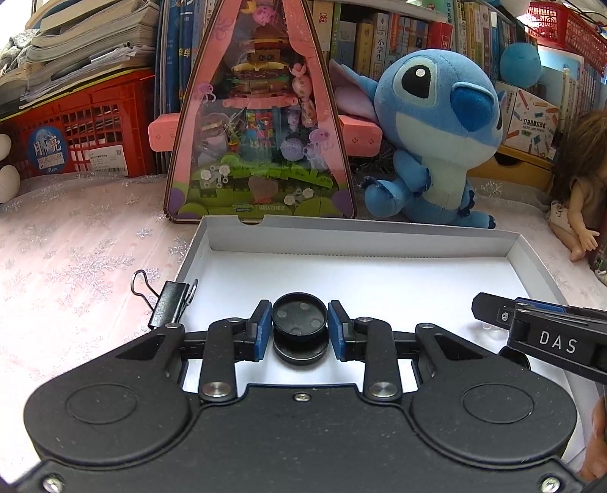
> How far from the camera would you say point (301,9) is? Answer in centimetres.
15.0 cm.
> What's the straight distance from point (461,315) over to point (184,217)? Answer in centimetres.
About 25.3 cm apart.
> how far past point (290,347) is point (461,315), depth-wise
Answer in centimetres.
It's 3.5 cm farther away.
> what is distance of point (401,434) to the camera
Answer in centimetres.
Maybe 4.5 cm.
> In this photo, does point (184,217) lie less than 10 cm from the point the shot was taken from? (Y/N)
N
> Please report the distance between the lens and point (496,45). Answer in centimetres.
27.9 cm from the camera.
> How far back from the lens is point (351,40)? Answer in centimetres.
Its depth is about 29.2 cm.
